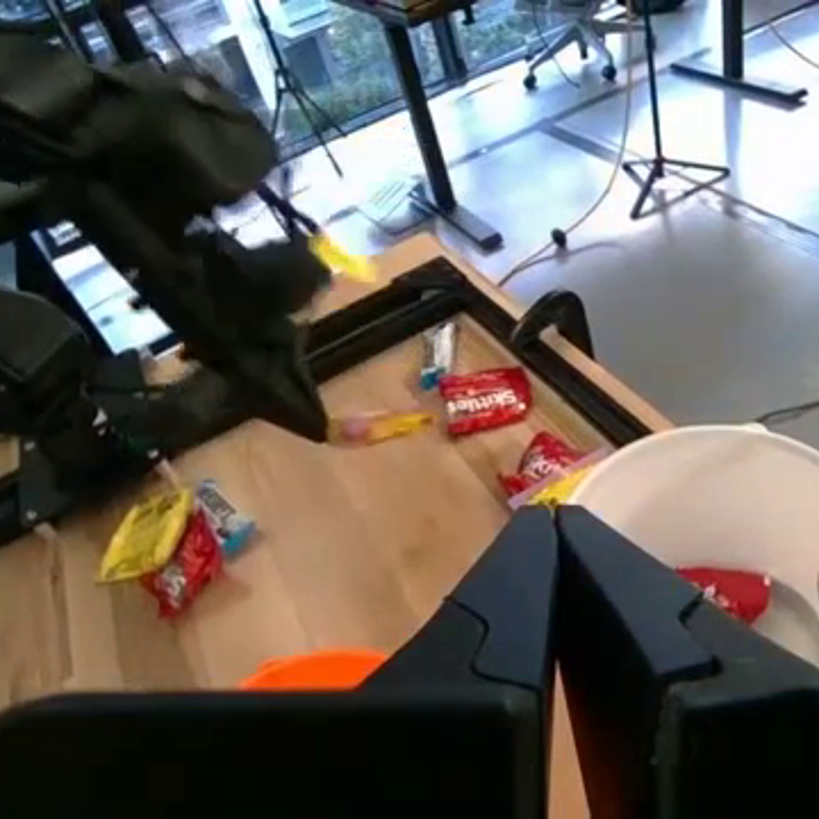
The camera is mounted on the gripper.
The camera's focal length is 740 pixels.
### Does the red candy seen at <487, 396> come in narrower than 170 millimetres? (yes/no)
yes

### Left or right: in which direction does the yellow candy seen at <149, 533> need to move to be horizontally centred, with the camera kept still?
right

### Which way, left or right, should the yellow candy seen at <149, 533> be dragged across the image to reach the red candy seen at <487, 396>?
right

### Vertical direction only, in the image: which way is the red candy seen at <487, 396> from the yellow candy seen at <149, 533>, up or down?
up

